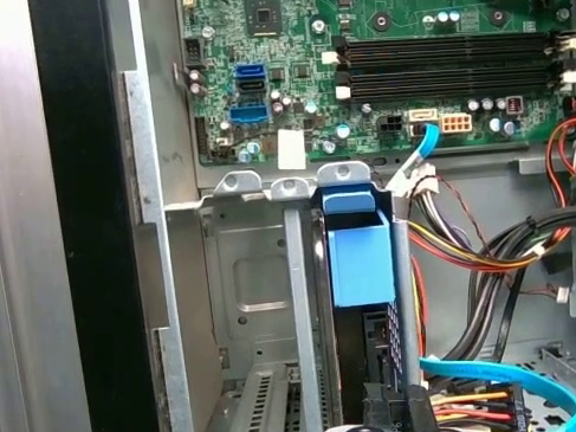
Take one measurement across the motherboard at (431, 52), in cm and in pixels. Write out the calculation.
Actual size ~ 24.6 cm
Endpoints: (183, 52), (570, 52)
Apparent size = 570 - 183 = 387 px
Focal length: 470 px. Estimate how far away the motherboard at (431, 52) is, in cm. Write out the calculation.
Distance from the camera = focal length * actual size / apparent size = 470 * 24.6 / 387 = 29.9 cm
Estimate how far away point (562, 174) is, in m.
0.321
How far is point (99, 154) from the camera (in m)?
0.133
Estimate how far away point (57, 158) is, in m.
0.131
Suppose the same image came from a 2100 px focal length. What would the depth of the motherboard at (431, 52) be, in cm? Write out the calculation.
Distance from the camera = focal length * actual size / apparent size = 2100 * 24.6 / 387 = 133.5 cm
